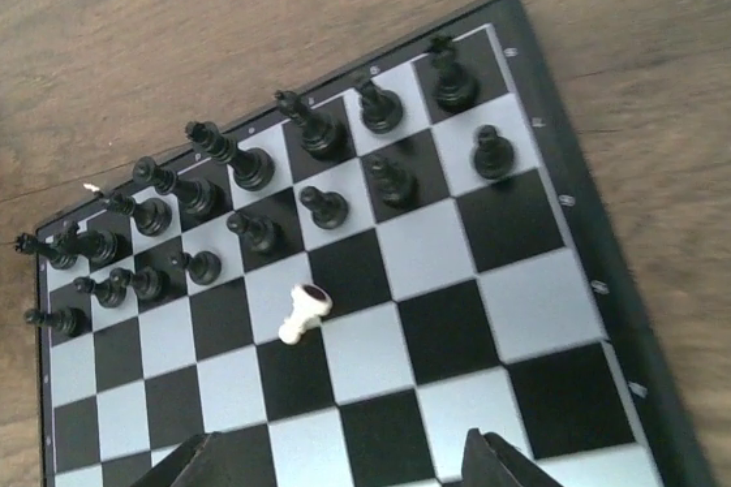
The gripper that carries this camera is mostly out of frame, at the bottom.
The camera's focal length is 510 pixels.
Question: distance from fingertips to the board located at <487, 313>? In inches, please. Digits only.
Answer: 3.9

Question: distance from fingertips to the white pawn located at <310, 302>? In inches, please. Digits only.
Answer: 4.0

